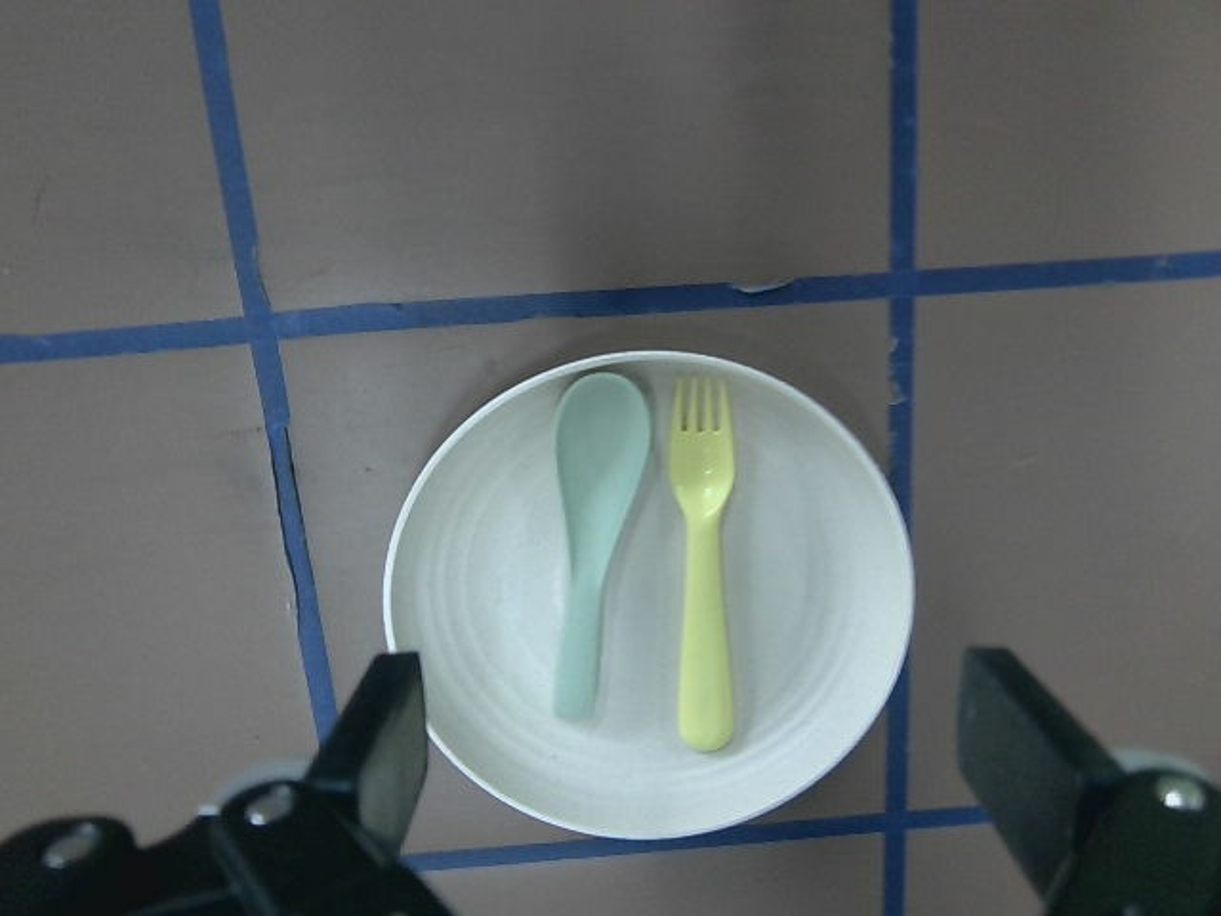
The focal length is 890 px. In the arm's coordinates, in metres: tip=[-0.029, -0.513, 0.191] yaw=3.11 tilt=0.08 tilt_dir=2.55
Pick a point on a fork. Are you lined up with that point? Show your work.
Fork: at (701, 428)
Spot straight below the gripper: (636, 440)
Offset right in the picture ≈ 0.026 m
Offset up in the picture ≈ 0.003 m
Picture right, in the arm's axes = (cos(yaw), sin(yaw)) = (cos(3.11), sin(3.11)) = (-1.000, 0.032)
Picture up, in the arm's axes = (-sin(yaw), cos(yaw)) = (-0.032, -1.000)
Move = offset right × picture right + offset up × picture up = 0.026 × (-1.000, 0.032) + 0.003 × (-0.032, -1.000) = (-0.026, -0.002) m
Target = tip + move = (-0.029, -0.513) + (-0.026, -0.002) = (-0.055, -0.515) m
Length of the move = √((-0.026)² + (-0.002)²) = 0.026 m
Lined up (within 0.02 m)? 0.026 ≥ 0.02, so no
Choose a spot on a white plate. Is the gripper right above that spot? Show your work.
White plate: at (815, 539)
Spot straight below the gripper: (636, 440)
Offset right in the picture ≈ 0.074 m
Offset up in the picture ≈ -0.047 m
Picture right, in the arm's axes = (cos(yaw), sin(yaw)) = (cos(3.11), sin(3.11)) = (-1.000, 0.032)
Picture up, in the arm's axes = (-sin(yaw), cos(yaw)) = (-0.032, -1.000)
Move = offset right × picture right + offset up × picture up = 0.074 × (-1.000, 0.032) + (-0.047) × (-0.032, -1.000) = (-0.072, 0.049) m
Target = tip + move = (-0.029, -0.513) + (-0.072, 0.049) = (-0.101, -0.464) m
Length of the move = √((-0.072)² + 0.049²) = 0.087 m
Lined up (within 0.02 m)? 0.087 ≥ 0.02, so no
